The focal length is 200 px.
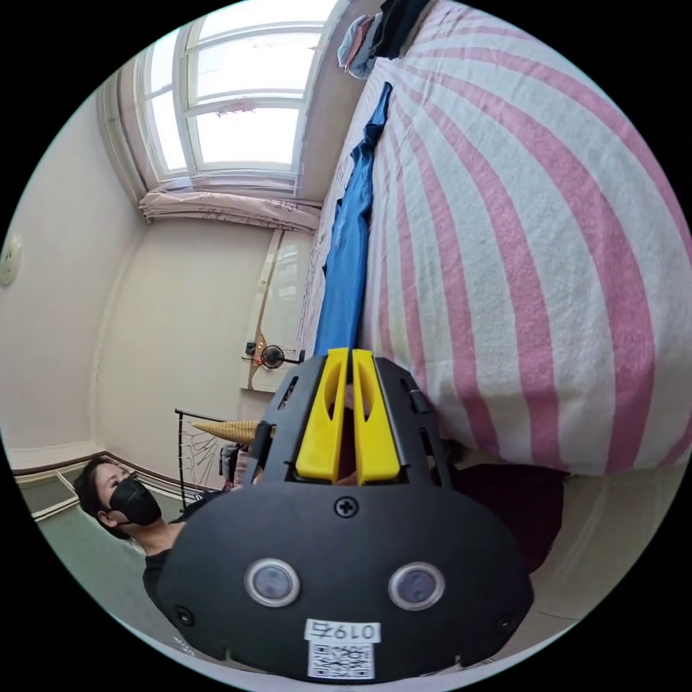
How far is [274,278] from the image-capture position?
304.2 cm

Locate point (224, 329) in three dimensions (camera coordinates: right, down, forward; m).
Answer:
(-1.881, -0.321, 2.740)

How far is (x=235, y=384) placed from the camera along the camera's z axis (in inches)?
104.29

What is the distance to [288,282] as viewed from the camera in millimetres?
3071

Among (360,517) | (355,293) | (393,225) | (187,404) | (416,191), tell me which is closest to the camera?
(360,517)

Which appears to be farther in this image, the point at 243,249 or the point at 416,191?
the point at 243,249

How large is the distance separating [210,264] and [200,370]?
1.783 meters

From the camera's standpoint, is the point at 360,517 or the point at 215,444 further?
the point at 215,444

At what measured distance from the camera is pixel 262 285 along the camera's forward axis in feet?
9.786

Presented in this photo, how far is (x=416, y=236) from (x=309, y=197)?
3674mm

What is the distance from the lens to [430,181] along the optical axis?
0.163 m

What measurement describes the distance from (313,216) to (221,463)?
3991mm

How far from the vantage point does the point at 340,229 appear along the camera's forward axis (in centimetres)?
73.3

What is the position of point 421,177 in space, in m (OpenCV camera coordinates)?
(0.087, -0.207, 0.180)

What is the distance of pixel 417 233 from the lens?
0.192 metres

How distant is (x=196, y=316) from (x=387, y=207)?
3.405 metres

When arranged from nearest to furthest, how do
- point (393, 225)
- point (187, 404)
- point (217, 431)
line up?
point (393, 225) → point (217, 431) → point (187, 404)

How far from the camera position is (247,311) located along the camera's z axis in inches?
113.39

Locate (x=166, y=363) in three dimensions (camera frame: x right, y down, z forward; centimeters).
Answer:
(-279.4, 19.6, 236.6)

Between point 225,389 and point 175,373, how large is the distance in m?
0.897

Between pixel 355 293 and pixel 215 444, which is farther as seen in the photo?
pixel 215 444

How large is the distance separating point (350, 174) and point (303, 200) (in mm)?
2774

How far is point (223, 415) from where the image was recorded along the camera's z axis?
2.518 m
